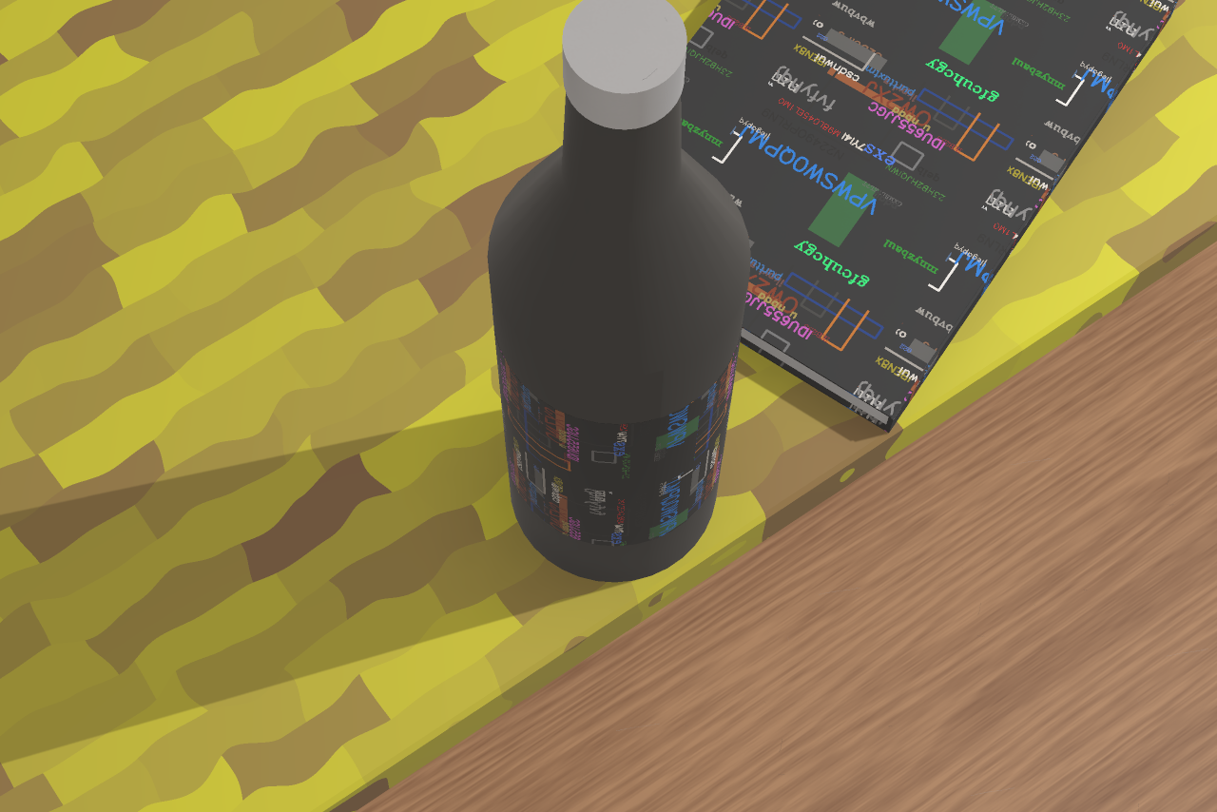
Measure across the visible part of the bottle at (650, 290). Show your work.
Physical span ≈ 7.3 cm
Opposite edges: (491, 290), (746, 290)
Apparent span = 746 - 491 = 255 px
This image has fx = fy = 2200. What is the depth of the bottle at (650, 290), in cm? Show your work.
Depth = focal length × physical span / apparent span = 2200 × 7.3 / 255 = 63.0 cm
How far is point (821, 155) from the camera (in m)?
0.84
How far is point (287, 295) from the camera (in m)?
0.83
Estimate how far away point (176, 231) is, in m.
0.84
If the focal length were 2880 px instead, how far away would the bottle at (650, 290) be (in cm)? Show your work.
Depth = focal length × physical span / apparent span = 2880 × 7.3 / 255 = 82.4 cm
